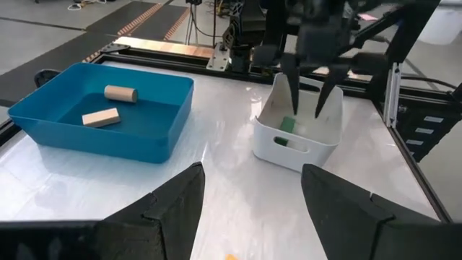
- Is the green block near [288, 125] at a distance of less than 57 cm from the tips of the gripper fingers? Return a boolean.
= True
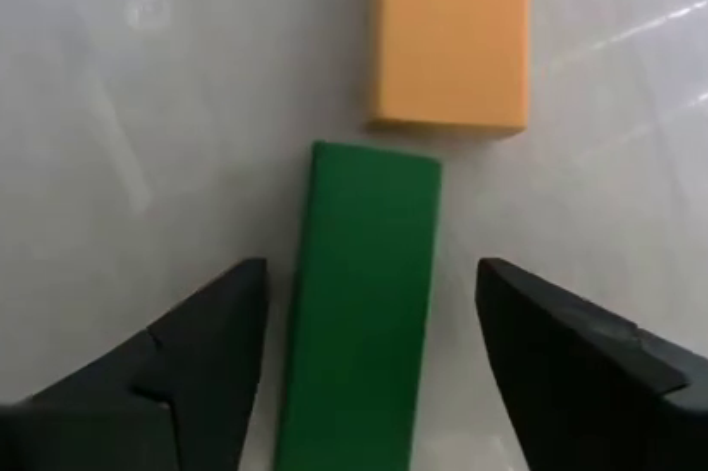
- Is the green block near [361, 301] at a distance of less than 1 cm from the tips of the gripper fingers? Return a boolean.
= False
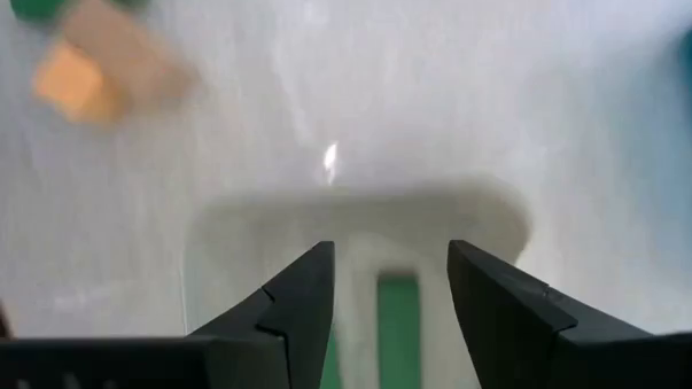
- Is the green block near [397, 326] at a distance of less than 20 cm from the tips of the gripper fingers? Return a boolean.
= True
